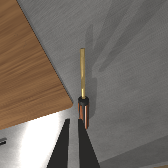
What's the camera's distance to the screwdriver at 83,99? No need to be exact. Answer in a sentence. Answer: The camera is 13 centimetres from the screwdriver at 83,99.
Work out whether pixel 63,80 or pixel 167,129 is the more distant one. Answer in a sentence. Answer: My answer is pixel 167,129.
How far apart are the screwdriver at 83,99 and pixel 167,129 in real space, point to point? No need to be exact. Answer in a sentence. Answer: It's about 23 centimetres.
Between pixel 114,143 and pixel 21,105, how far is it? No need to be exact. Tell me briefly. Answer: About 25 centimetres.
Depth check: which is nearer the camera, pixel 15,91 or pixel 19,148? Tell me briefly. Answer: Looks like pixel 15,91.
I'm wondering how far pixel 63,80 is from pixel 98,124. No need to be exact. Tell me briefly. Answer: Best guess: 13 centimetres.
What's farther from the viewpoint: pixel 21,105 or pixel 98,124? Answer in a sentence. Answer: Pixel 98,124 is deeper.
